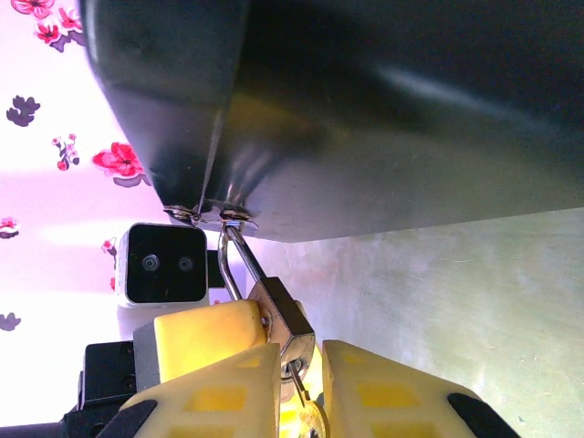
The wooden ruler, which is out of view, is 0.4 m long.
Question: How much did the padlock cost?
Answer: Can't tell from the photo.

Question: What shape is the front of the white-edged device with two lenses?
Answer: It is roughly square with rounded corners.

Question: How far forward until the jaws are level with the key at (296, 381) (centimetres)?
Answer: Approximately 0.9 cm.

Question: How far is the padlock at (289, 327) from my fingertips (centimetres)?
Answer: Approximately 0.9 cm.

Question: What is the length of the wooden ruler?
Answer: The wooden ruler is 0.4 m long.

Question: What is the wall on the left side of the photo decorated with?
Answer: It is decorated with a pattern of flowers on a pink and white background.

